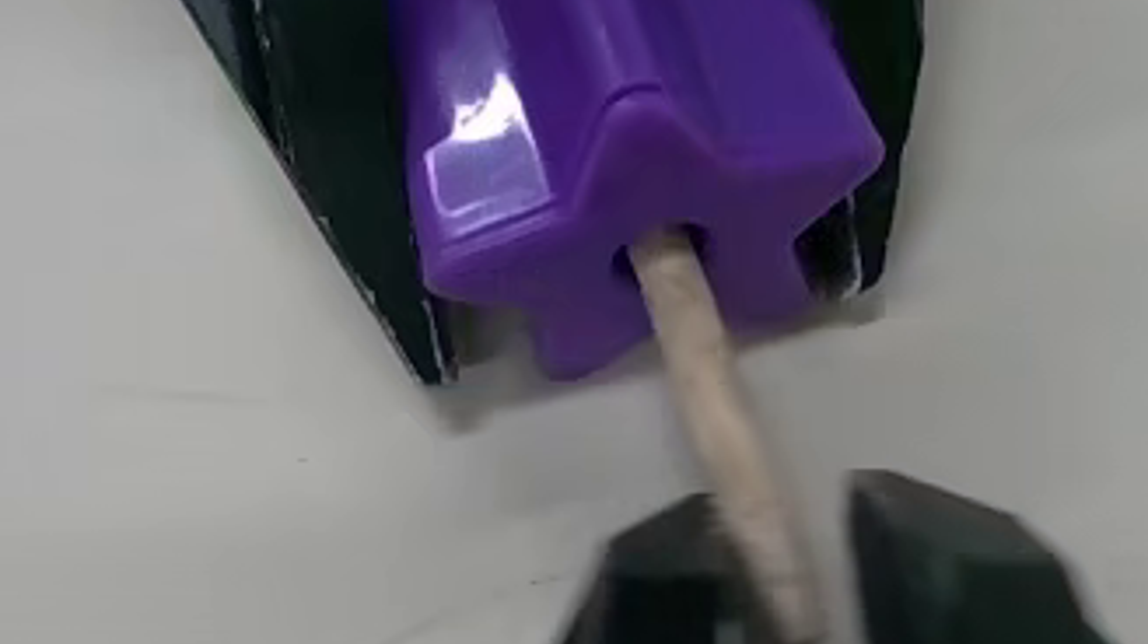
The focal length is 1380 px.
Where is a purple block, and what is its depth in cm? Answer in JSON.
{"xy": [617, 71], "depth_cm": 8.9}
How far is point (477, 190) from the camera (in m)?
0.10
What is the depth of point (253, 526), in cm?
10.7
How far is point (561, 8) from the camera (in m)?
0.09
